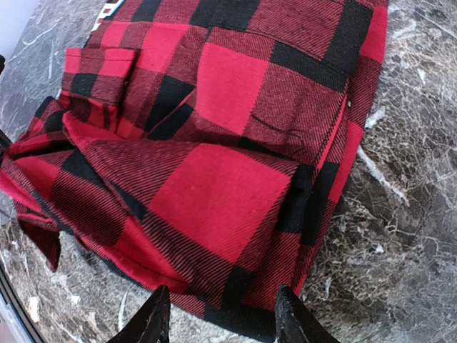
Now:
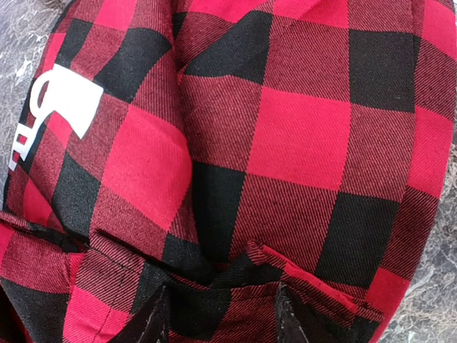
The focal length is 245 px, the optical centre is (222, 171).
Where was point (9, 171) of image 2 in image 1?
[92, 32]
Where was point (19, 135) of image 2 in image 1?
[105, 9]
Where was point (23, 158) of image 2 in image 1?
[109, 16]
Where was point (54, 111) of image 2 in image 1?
out of view
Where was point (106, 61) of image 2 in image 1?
out of view
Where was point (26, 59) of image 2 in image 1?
out of view
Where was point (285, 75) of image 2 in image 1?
out of view
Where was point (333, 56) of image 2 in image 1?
out of view
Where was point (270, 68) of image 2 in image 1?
out of view
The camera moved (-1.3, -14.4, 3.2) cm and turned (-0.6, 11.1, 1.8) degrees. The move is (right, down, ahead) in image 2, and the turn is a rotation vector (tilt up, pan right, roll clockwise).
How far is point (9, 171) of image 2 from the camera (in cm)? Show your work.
Match in image 1: (92, 32)
Lens distortion: too large to triangulate
Depth by eye ≈ 14.1 cm
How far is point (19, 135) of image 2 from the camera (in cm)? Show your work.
Match in image 1: (105, 9)
Lens distortion: too large to triangulate
Depth by eye ≈ 14.0 cm
